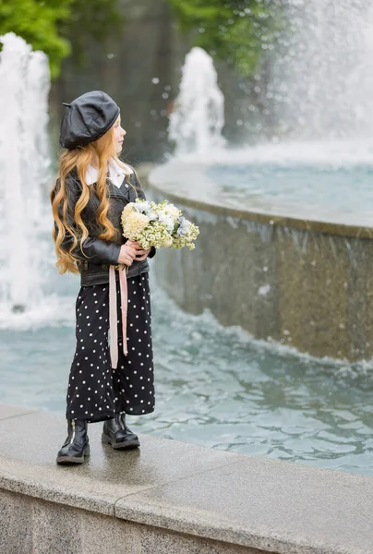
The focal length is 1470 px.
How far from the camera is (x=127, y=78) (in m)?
43.9

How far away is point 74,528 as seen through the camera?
216 inches

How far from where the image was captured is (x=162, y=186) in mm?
13542

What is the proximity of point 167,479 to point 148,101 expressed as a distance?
127 ft

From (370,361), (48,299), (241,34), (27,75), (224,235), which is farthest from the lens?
(241,34)

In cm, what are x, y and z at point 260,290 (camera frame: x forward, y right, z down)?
(1037, 52, 9)

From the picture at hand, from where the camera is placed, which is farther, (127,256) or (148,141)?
(148,141)

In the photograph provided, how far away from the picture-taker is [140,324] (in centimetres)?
625

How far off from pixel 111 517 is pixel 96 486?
21 centimetres

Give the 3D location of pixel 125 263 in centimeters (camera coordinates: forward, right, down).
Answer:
(597, -25, -5)

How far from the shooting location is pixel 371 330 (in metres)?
9.18

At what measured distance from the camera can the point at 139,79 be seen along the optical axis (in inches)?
1725

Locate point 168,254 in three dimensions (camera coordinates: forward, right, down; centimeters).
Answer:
(1307, -16, -20)

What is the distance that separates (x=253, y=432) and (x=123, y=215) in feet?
7.29

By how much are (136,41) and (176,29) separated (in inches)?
54.9

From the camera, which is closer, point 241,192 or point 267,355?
point 267,355

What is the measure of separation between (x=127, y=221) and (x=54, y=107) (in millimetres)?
37566

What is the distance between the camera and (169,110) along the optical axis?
42705mm

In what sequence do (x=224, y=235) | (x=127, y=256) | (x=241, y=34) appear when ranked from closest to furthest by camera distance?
1. (x=127, y=256)
2. (x=224, y=235)
3. (x=241, y=34)

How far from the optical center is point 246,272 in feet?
34.8

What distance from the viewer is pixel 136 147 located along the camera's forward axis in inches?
1622

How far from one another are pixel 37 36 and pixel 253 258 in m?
25.9

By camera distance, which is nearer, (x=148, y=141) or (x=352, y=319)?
(x=352, y=319)
